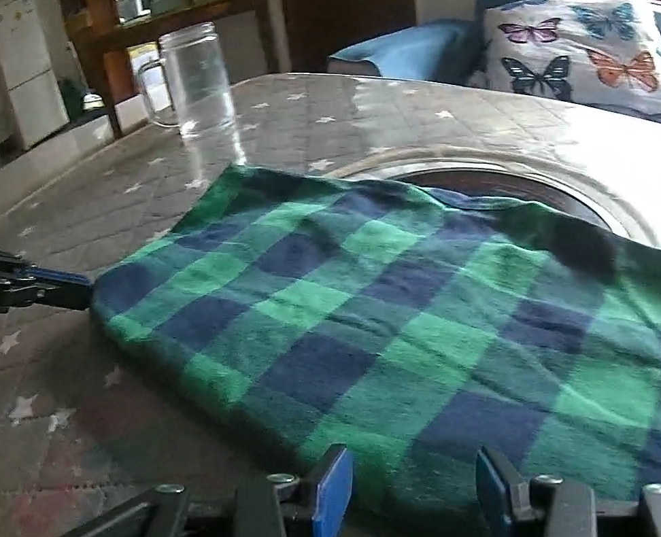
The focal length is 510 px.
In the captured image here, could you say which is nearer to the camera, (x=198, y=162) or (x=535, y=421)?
(x=535, y=421)

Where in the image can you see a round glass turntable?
(515, 183)

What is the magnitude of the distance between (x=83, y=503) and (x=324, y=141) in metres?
0.43

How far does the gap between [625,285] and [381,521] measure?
0.599ft

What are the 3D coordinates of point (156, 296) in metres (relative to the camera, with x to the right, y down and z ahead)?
(-0.113, 0.015, 0.311)

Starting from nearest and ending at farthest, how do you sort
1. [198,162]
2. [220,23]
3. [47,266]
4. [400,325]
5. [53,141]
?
[400,325], [47,266], [198,162], [220,23], [53,141]

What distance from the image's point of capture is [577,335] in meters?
0.22

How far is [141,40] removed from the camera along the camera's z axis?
2.39 m

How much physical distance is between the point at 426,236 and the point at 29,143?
4.87m

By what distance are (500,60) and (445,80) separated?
0.27 metres

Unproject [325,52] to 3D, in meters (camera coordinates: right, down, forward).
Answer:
(-0.070, -1.315, 2.879)

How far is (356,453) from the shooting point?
19.1 cm

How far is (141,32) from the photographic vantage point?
236.6cm

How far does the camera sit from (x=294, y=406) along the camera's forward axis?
217mm

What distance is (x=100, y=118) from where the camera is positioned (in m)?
4.16

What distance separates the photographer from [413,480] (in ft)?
0.58

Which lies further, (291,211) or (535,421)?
(291,211)

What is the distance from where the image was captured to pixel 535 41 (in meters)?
1.45
